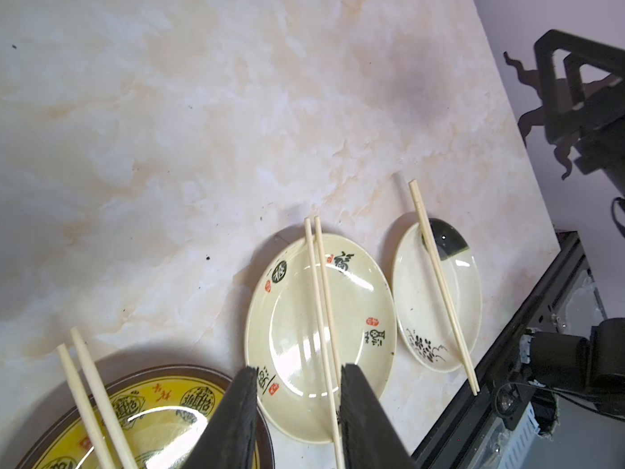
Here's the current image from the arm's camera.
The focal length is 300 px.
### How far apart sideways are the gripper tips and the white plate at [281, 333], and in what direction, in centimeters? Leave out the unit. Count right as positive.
-1.1

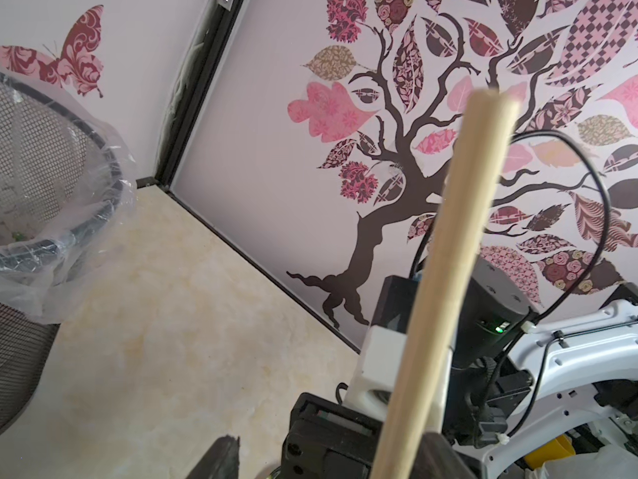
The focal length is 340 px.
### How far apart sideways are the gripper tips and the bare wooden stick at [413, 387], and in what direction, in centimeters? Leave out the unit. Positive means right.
+1.8

